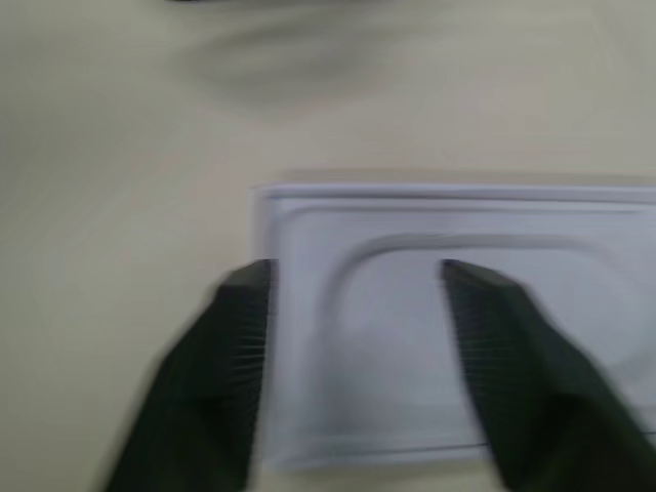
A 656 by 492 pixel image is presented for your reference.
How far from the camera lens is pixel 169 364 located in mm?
67

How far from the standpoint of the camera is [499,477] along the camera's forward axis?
0.072 m

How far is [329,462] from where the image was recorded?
11.2cm

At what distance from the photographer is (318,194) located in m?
0.165

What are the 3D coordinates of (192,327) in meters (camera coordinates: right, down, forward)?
(-0.023, 0.014, 0.071)

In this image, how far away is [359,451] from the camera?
11.2 cm

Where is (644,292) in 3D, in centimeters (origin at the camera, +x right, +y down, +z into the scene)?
(13.2, 1.9, 16.4)

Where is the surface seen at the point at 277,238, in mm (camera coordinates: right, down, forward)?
(-17, -3, 154)

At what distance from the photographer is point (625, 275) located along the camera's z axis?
16.6 cm

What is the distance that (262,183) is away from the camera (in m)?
0.168

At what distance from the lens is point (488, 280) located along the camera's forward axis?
3.14 inches

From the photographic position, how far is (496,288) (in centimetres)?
7.5

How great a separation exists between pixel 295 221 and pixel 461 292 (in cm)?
8.3
